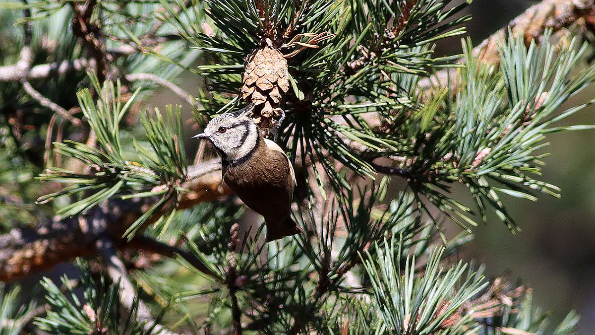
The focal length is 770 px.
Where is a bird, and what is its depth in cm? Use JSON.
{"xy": [255, 169], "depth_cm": 46.4}
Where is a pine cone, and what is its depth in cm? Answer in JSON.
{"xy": [265, 85], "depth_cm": 40.5}
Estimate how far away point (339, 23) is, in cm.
42.4
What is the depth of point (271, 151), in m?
0.449
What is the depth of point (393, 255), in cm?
42.8
